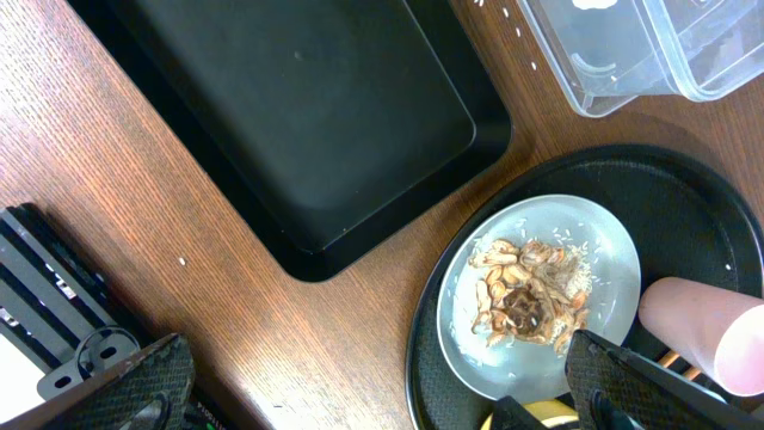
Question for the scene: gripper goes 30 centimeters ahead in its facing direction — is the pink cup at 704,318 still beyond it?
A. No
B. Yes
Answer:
A
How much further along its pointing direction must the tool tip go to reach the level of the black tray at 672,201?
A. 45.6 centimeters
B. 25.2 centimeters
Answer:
B
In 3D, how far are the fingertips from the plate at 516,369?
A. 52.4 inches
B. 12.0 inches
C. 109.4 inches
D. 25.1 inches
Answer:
B
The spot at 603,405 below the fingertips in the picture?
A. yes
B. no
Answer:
A
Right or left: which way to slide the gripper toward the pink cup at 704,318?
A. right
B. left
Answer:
A
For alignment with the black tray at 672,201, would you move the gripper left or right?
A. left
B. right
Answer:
B
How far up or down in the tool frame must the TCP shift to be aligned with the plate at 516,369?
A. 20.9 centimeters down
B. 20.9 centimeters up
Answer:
A
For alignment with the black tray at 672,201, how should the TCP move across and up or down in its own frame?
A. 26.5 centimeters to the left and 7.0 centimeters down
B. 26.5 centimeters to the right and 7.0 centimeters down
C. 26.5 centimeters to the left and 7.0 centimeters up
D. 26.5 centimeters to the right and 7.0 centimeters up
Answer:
B
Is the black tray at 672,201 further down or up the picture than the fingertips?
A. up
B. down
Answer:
A
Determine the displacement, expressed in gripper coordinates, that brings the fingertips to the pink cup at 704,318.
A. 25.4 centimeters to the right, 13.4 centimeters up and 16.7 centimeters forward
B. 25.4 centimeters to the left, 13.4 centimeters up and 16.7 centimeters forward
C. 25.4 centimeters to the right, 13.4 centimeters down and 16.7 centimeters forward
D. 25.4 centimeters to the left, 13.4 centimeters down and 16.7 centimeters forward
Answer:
C
